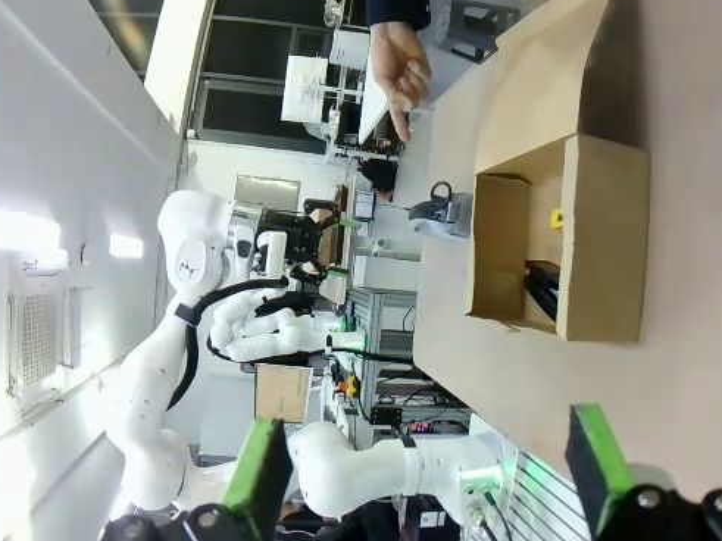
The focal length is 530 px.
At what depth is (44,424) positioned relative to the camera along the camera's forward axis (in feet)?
8.986

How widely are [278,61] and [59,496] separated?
5.498 meters

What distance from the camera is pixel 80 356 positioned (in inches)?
128.27

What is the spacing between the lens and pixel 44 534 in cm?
262.8

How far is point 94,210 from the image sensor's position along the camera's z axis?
3.619 m

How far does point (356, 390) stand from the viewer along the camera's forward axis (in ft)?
7.848

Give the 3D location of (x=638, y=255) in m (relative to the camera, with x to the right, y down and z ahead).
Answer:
(0.252, -0.014, 0.437)

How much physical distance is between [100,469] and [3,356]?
6.124 ft

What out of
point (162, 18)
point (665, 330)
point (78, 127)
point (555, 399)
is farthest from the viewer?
point (162, 18)

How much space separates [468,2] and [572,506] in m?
2.916

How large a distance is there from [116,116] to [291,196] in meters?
2.823

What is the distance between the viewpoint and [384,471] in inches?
36.05

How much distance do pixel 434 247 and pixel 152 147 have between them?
183.30 inches

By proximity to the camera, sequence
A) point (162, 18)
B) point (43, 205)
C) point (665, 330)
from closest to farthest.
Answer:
point (665, 330) → point (43, 205) → point (162, 18)

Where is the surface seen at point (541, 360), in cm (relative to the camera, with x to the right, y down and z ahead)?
(22.0, 11.1, 61.6)

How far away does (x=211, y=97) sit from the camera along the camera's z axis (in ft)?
20.530

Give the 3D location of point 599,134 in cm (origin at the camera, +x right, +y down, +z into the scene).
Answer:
(25.8, -14.9, 52.4)

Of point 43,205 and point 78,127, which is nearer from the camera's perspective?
point 43,205

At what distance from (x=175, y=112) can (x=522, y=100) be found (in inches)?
240.60

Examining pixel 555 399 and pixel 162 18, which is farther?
pixel 162 18

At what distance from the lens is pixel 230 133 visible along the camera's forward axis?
20.632 feet

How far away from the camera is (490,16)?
9.319 ft

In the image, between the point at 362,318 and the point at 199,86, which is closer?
the point at 362,318
